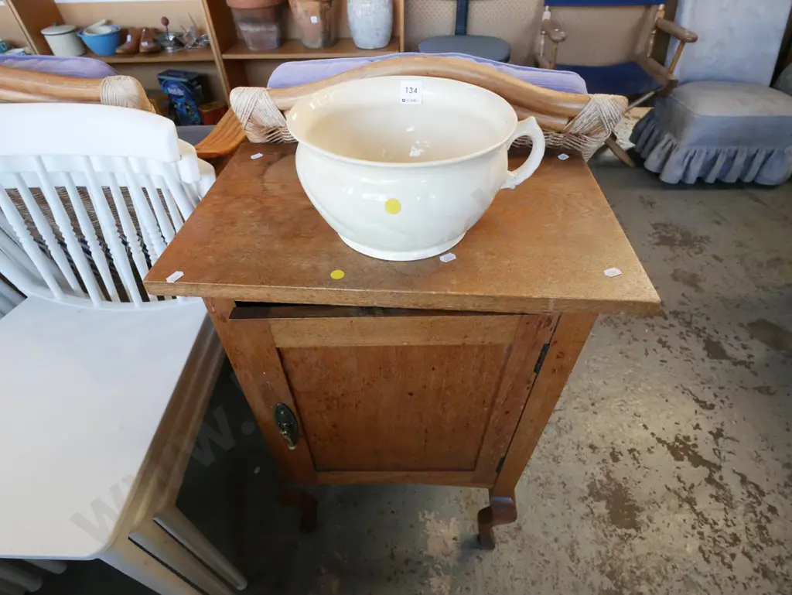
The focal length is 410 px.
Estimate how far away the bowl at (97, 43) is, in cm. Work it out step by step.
Edge pixels: (79, 35), (121, 35)
Real span ≈ 19.6 cm
Span in pixels = 121 - 79 = 42 px
Distance from the camera = focal length × real span / span in pixels = 410 × 19.6 / 42 = 191.3 cm
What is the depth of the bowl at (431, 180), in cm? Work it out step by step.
Edge pixels: (294, 159), (542, 159)
Real span ≈ 29.4 cm
Span in pixels = 542 - 294 = 248 px
Distance from the camera = focal length × real span / span in pixels = 410 × 29.4 / 248 = 48.6 cm
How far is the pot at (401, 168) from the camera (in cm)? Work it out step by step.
Edge pixels: (295, 157), (543, 157)
Real span ≈ 29.4 cm
Span in pixels = 543 - 295 = 248 px
Distance from the camera = focal length × real span / span in pixels = 410 × 29.4 / 248 = 48.6 cm
